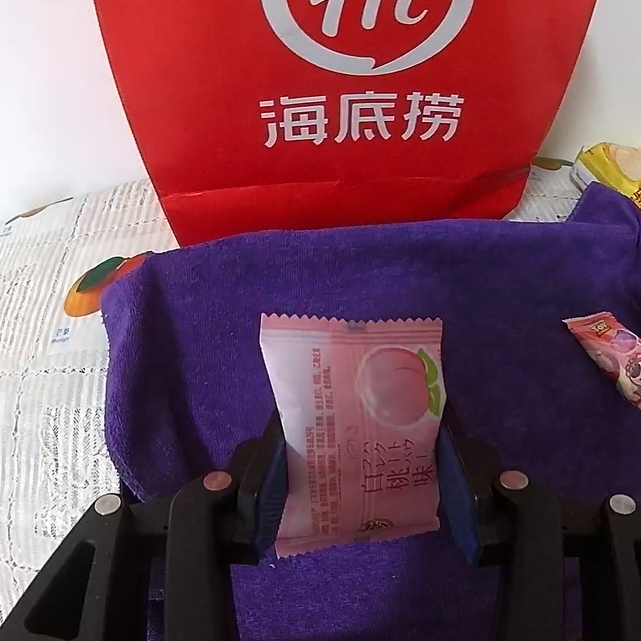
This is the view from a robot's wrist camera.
> Can you estimate how wide the pink jelly packet seen at (357, 389) actually is?
42 mm.
> For the purple towel and the pink jelly packet seen at (357, 389), which is farther from the camera?
The purple towel.
